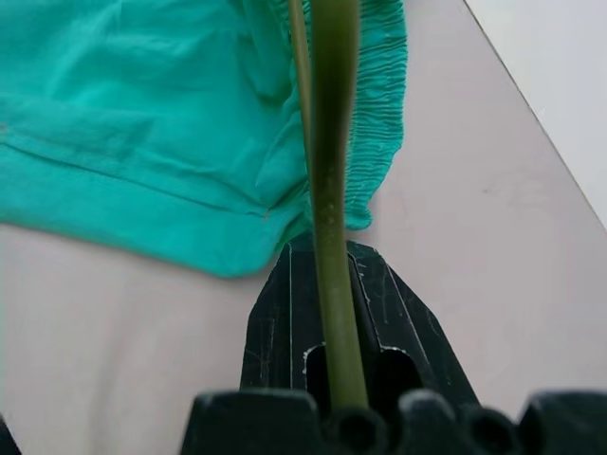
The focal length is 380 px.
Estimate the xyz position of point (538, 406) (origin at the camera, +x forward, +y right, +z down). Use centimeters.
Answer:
(4.8, 3.1, 2.3)

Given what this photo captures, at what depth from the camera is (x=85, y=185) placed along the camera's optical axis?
15.0 centimetres

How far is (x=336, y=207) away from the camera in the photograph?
6.5 cm

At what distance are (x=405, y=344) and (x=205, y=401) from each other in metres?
0.032

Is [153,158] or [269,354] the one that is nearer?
[269,354]

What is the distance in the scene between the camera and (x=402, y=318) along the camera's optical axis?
6.4 centimetres

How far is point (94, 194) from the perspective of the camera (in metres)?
0.150

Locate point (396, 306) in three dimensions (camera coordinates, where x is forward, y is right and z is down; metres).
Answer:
(0.066, 0.017, 0.014)

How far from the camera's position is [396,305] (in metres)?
0.066

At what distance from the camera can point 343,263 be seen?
0.066m

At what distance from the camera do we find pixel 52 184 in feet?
0.494

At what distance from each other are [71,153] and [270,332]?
0.440ft

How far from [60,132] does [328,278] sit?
0.471ft

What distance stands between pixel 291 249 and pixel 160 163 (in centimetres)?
10.0

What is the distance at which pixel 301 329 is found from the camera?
0.061 m

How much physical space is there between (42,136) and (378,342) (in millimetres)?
161

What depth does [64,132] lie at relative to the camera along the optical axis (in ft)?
0.497

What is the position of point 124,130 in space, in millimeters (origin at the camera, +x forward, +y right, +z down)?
(153, -72, -40)

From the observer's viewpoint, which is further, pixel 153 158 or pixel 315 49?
pixel 153 158
